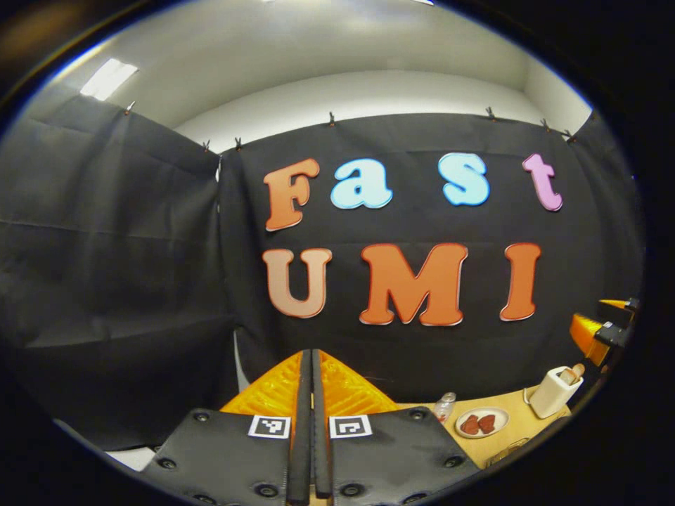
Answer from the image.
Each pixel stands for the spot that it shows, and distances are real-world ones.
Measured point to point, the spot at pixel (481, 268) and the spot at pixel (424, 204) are 31.3 centimeters apart.
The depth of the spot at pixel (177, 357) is 62.5 centimeters.
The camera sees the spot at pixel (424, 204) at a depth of 72.8 centimeters.
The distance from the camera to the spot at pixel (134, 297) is 51.3 centimeters.
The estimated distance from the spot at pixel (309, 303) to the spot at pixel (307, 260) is 19.9 centimeters.
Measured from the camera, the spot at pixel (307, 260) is 89.8 centimeters away.
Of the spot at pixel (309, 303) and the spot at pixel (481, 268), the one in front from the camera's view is the spot at pixel (481, 268).
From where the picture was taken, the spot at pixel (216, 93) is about 150.8 centimeters away.
